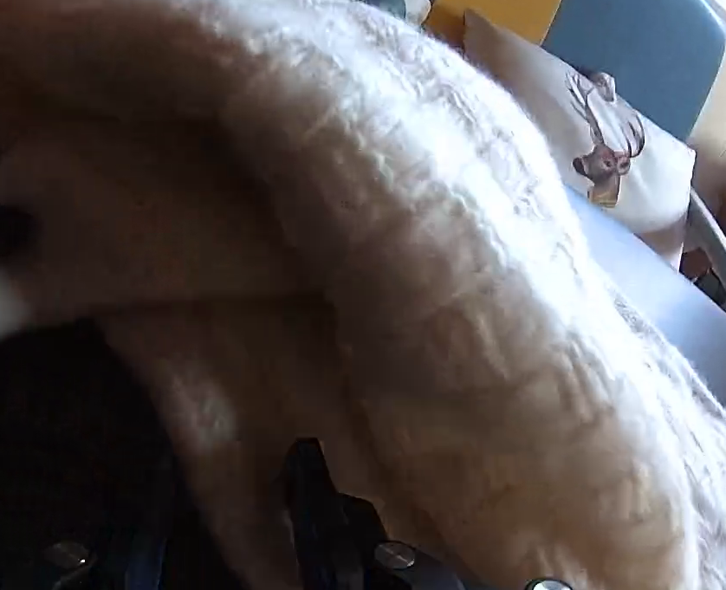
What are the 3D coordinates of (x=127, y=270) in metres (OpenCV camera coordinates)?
(-0.054, -0.006, 0.115)

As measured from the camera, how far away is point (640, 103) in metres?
0.892

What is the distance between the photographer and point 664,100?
0.893 metres

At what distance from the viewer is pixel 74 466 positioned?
0.126 metres

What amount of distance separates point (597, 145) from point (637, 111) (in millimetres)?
239

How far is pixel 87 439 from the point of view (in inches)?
5.21

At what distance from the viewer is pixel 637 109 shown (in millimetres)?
895

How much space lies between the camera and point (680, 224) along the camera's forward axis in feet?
2.813

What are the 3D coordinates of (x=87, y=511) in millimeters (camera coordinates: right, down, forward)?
(-70, 58, 119)

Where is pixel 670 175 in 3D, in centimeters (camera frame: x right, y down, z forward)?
(57.7, -21.2, 84.1)

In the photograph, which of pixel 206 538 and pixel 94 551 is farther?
pixel 206 538

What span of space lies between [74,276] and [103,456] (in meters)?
0.053

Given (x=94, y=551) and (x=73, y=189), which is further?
(x=73, y=189)

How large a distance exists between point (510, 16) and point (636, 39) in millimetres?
273

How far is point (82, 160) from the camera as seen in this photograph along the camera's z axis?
11.0 cm

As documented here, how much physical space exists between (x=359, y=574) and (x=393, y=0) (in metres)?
0.789

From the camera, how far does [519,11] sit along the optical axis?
2.632 feet

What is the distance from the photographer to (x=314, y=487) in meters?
0.107

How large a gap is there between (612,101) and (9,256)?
937 millimetres

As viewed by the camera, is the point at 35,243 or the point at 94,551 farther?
the point at 35,243
